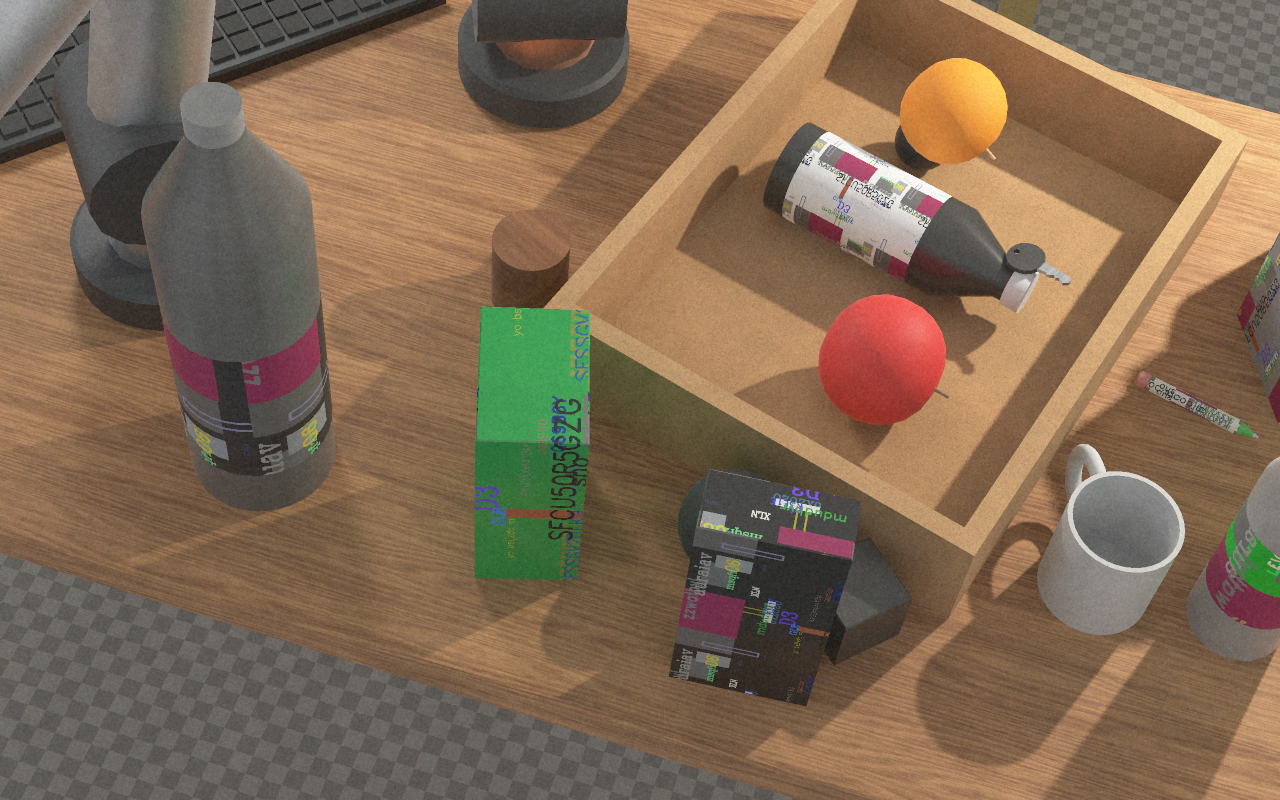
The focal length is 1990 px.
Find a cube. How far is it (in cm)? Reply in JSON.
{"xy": [867, 605], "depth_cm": 114.9}
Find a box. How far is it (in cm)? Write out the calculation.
Location: (531, 442)
Endpoints: (475, 442), (588, 445)
Apparent span = √((588 - 475)² + (445 - 442)²) = 113 px
Real span ≈ 6.1 cm
Depth = focal length × real span / apparent span = 1990 × 6.1 / 113 = 107.4 cm
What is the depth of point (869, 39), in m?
1.46
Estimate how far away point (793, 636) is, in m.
1.10
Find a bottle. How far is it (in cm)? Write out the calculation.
Location: (241, 307)
Endpoints: (161, 311), (318, 280)
Apparent span = √((318 - 161)² + (311 - 280)²) = 160 px
Real span ≈ 8.5 cm
Depth = focal length × real span / apparent span = 1990 × 8.5 / 160 = 105.7 cm
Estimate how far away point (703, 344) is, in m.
1.30
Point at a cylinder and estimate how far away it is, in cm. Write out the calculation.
Location: (528, 259)
Endpoints: (492, 258), (568, 260)
Apparent span = √((568 - 492)² + (260 - 258)²) = 76 px
Real span ≈ 4.8 cm
Depth = focal length × real span / apparent span = 1990 × 4.8 / 76 = 125.7 cm
